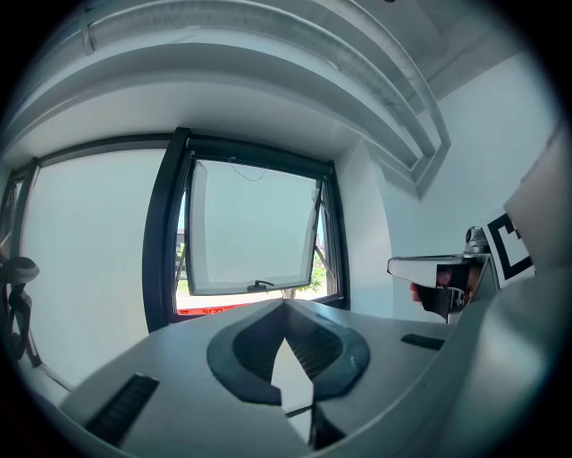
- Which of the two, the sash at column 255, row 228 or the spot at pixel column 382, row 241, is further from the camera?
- the sash at column 255, row 228
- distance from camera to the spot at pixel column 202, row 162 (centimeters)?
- 62.5 cm
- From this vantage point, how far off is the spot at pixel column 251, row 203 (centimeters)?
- 76.9 cm
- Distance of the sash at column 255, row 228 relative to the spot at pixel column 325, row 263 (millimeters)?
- 500 mm
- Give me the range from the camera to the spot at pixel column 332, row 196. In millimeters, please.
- 815 mm
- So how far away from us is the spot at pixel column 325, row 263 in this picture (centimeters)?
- 84.3 cm
